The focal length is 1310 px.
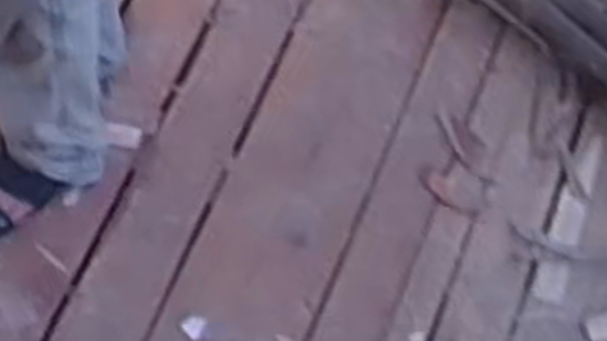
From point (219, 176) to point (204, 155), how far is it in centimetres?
3.8

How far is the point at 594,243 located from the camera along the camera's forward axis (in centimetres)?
178.5

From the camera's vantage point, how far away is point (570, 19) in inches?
74.03

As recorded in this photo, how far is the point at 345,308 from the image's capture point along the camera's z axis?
1.72 meters

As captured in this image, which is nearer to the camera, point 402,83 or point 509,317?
point 509,317

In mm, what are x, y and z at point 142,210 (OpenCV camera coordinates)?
(-218, 53, 1761)

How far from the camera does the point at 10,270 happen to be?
1.68 metres

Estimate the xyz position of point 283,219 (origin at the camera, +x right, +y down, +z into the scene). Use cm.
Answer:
(-2.7, 6.7, 178.4)

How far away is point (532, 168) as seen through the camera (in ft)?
6.05

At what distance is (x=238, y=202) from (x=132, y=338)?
25.6 cm

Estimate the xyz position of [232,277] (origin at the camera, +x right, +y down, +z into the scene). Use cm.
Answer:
(-9.3, 14.1, 171.8)

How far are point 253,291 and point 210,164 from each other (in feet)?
0.70

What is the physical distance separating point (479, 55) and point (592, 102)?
17.2cm

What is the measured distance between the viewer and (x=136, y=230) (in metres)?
1.74

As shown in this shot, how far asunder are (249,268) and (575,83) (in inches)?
21.09

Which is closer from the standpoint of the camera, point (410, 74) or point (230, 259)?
point (230, 259)

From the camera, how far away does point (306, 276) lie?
173.2 centimetres

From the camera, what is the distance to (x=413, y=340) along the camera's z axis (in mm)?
1700

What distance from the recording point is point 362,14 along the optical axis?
6.447 feet

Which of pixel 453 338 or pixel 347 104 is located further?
pixel 347 104

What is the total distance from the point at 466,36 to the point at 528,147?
0.642 feet
